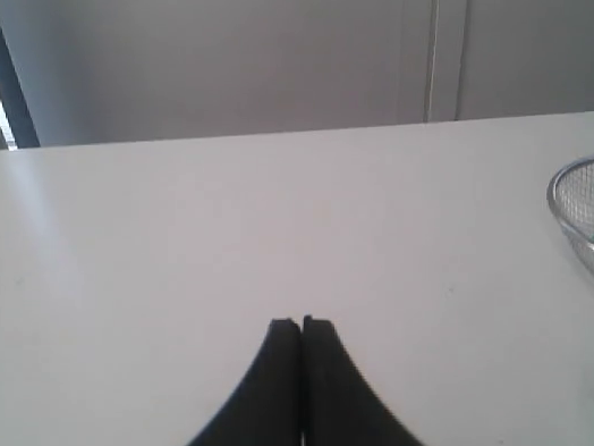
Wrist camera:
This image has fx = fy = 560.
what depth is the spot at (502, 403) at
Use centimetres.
Roughly 35.4 centimetres.

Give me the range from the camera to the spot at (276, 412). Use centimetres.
Roughly 8.1 centimetres.

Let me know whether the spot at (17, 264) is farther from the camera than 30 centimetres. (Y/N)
Y.

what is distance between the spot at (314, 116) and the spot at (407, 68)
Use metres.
Roughly 0.202 metres.

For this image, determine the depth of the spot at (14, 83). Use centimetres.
Roughly 110.2 centimetres.

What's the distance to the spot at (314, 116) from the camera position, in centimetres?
Roughly 112.4 centimetres.

